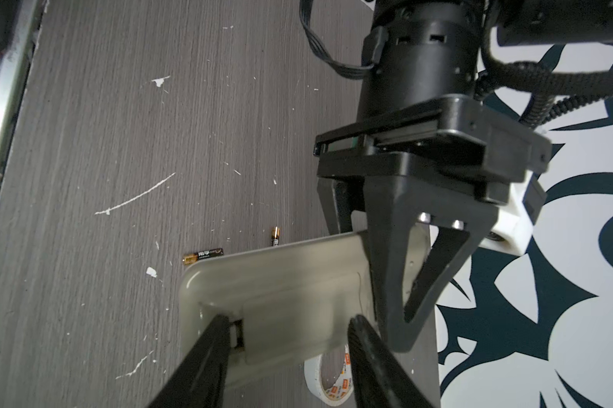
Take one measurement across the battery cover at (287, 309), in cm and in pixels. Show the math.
Physical span ≈ 8.3 cm
Opposite edges: (181, 330), (371, 293)
Apparent span = √((371 − 181)² + (330 − 293)²) = 194 px
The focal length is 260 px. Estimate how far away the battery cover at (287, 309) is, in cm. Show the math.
Distance = focal length × physical span ÷ apparent span = 260 × 8.3 ÷ 194 = 11.1 cm
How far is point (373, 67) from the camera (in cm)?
13.2
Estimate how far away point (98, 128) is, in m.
0.251
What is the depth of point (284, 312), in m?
0.104
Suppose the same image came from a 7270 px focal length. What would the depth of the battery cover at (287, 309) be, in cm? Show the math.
Distance = focal length × physical span ÷ apparent span = 7270 × 8.3 ÷ 194 = 311.0 cm
